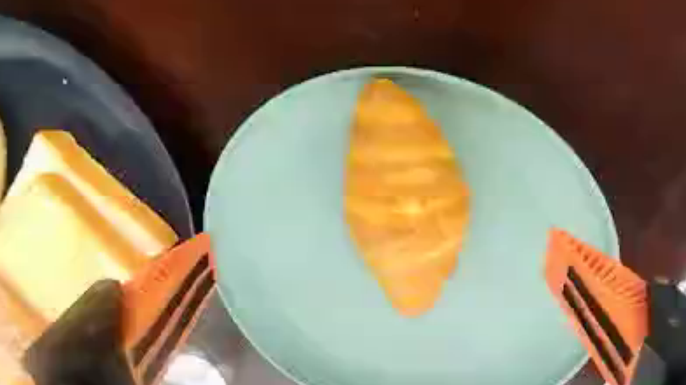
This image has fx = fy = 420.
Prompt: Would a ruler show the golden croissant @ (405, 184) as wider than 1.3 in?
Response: yes

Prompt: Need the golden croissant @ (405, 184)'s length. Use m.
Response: Roughly 0.121 m.

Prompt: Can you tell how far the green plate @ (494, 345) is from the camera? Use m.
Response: Estimated at 0.270 m.

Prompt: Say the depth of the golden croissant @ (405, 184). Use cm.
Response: Looks like 20.1 cm.

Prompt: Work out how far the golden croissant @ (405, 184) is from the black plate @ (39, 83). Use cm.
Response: I get 25.7 cm.

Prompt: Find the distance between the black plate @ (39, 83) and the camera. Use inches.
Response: Maybe 10.8 in.

